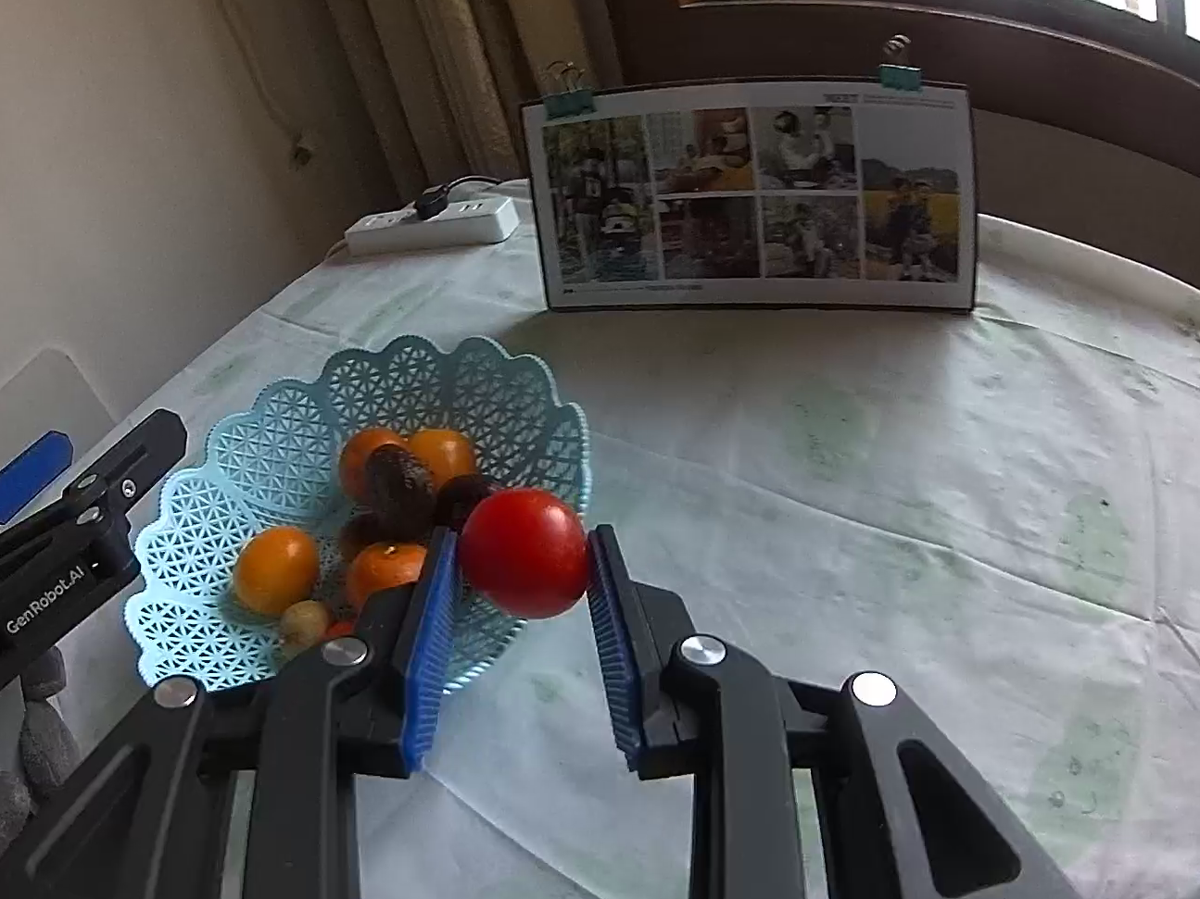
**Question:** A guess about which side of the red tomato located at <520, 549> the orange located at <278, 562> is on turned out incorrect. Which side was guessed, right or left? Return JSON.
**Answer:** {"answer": "right"}

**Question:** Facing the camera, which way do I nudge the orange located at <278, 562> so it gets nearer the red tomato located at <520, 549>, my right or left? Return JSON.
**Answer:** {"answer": "left"}

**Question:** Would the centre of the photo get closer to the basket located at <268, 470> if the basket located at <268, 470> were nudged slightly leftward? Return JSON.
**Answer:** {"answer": "no"}

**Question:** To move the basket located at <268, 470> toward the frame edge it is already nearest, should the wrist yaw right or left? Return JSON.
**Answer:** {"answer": "right"}

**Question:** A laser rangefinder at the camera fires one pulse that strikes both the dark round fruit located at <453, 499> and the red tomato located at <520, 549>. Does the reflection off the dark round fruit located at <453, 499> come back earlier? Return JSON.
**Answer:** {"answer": "no"}

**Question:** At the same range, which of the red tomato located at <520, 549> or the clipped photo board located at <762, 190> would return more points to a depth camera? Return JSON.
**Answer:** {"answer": "the clipped photo board"}

